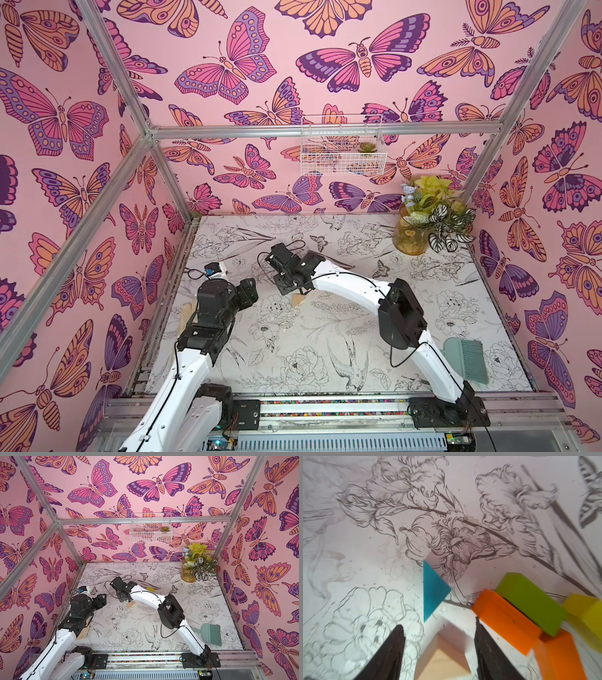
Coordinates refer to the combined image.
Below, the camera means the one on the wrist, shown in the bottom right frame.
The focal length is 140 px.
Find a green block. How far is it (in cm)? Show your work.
Location: (529, 601)
Endpoints: (522, 614), (542, 590)
Apparent size = √((542 - 522)² + (614 - 590)²) = 31 px
Actual size ≈ 3.1 cm
Distance = focal length × actual size / apparent size = 140 × 3.1 / 31 = 14.0 cm
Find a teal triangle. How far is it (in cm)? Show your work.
Location: (434, 591)
Endpoints: (423, 591), (450, 591)
Apparent size = 450 - 423 = 27 px
Actual size ≈ 2.7 cm
Distance = focal length × actual size / apparent size = 140 × 2.7 / 27 = 14.0 cm
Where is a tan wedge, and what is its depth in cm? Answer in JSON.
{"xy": [441, 659], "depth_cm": 13.8}
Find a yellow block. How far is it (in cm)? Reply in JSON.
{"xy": [601, 625], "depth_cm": 15.1}
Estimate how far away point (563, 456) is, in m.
0.190
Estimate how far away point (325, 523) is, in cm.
16.7
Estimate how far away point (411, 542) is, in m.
0.171
